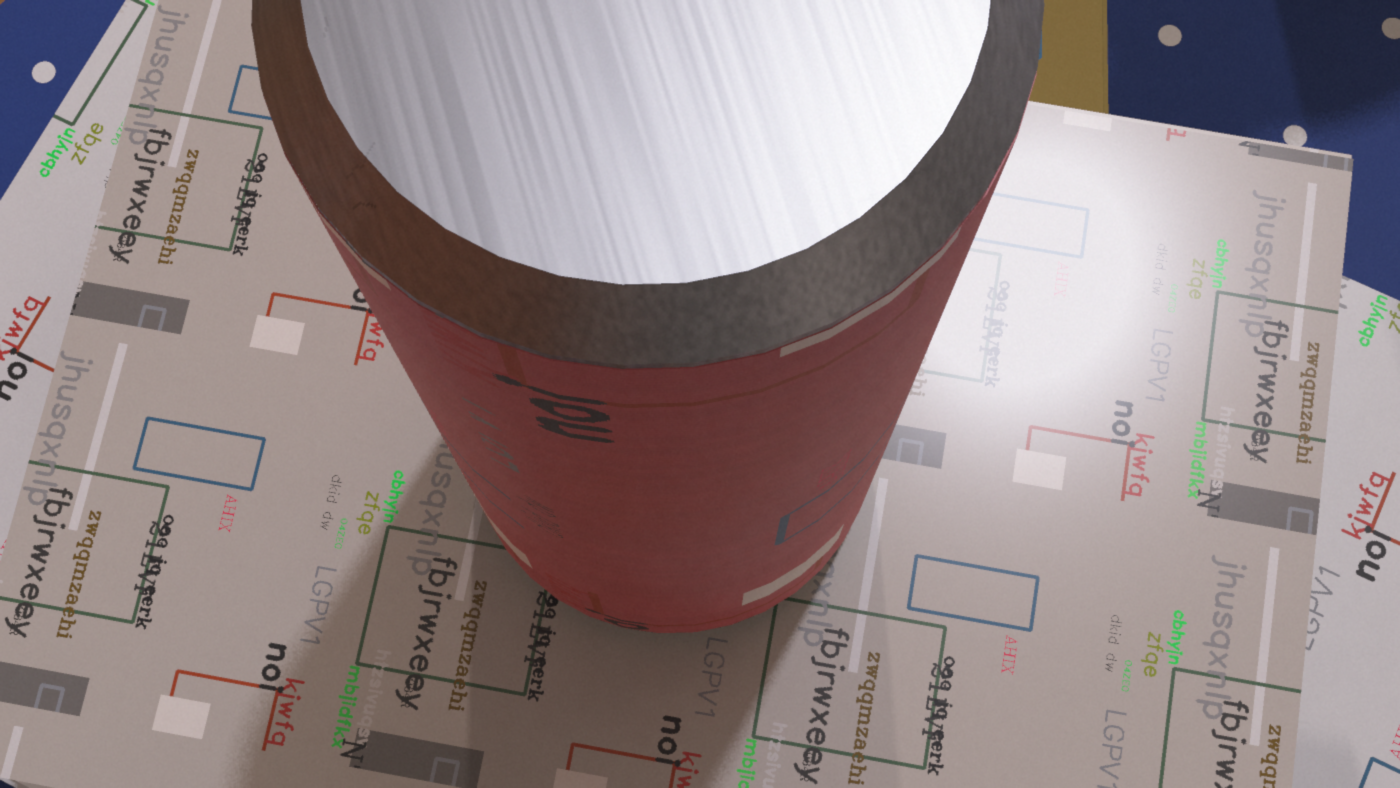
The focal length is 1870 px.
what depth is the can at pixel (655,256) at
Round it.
12 cm.
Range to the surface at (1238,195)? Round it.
26 cm.
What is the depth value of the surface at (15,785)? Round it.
29 cm.
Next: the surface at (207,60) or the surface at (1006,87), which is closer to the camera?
The surface at (1006,87).
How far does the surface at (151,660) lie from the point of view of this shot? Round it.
24 cm.
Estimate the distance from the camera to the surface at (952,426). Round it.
25 cm.
